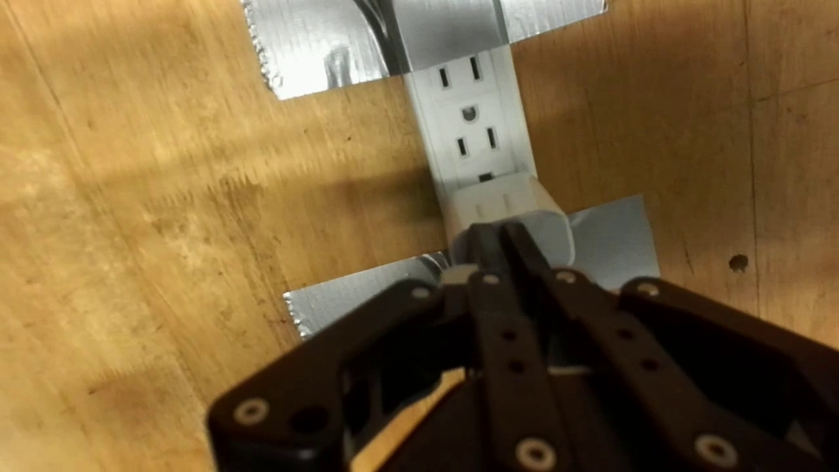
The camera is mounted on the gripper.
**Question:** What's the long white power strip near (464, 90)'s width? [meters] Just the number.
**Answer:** 0.042

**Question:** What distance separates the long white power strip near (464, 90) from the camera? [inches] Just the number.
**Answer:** 7.5

